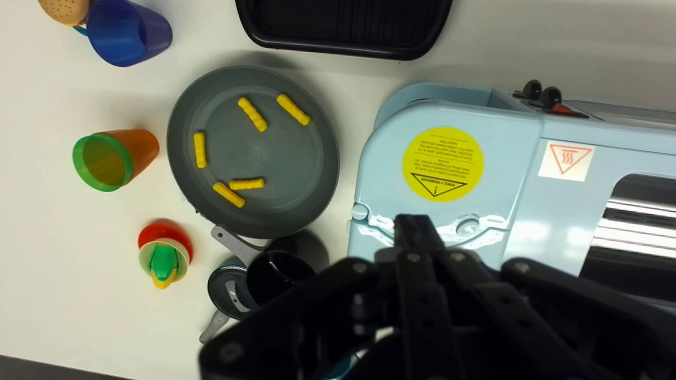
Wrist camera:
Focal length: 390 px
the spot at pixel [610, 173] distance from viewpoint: 30.8 centimetres
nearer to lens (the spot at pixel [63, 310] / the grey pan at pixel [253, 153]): the grey pan at pixel [253, 153]
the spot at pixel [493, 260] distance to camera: 34.6 centimetres
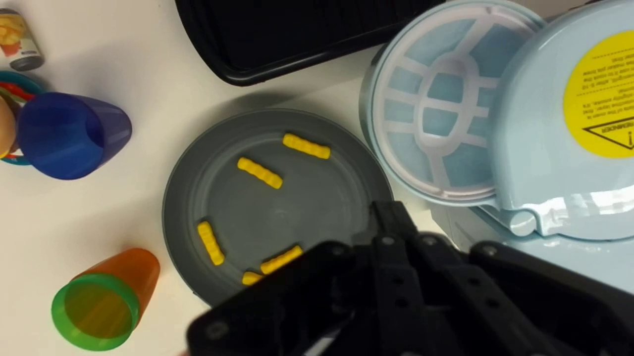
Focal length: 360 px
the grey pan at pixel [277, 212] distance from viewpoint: 42.5 centimetres
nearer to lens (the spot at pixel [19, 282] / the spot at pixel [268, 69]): the spot at pixel [268, 69]
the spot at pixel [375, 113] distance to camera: 21.3 centimetres
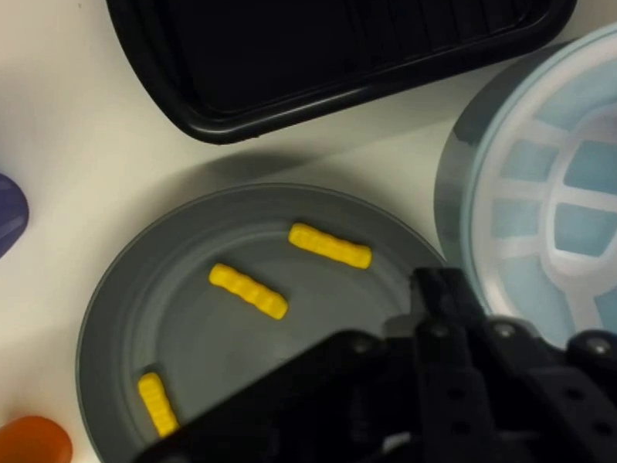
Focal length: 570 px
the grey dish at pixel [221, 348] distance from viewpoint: 38.2 centimetres
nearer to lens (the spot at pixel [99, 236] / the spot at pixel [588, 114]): the spot at pixel [588, 114]
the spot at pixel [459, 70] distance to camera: 31.6 centimetres
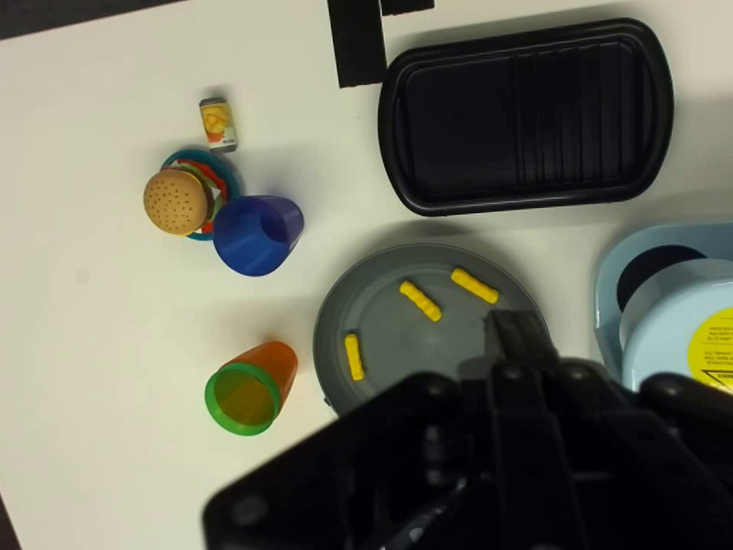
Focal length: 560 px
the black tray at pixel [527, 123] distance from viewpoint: 51.4 centimetres
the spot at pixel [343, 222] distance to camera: 60.0 centimetres
